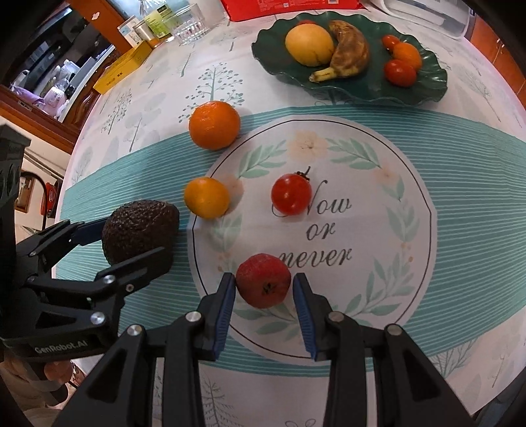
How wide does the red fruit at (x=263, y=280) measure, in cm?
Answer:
about 3.3cm
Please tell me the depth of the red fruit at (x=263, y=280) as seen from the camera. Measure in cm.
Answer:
about 10.9cm
